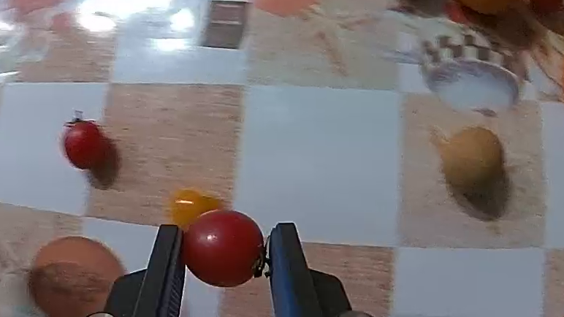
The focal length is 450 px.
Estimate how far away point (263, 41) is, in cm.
19.7
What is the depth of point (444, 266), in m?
0.152
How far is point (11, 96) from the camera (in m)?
0.220
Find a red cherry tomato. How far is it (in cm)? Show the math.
Location: (225, 242)
Opposite edges: (222, 209), (222, 286)
Apparent size = 286 - 209 = 77 px
Actual size ≈ 2.1 cm
Depth = focal length × actual size / apparent size = 450 × 2.1 / 77 = 12.3 cm
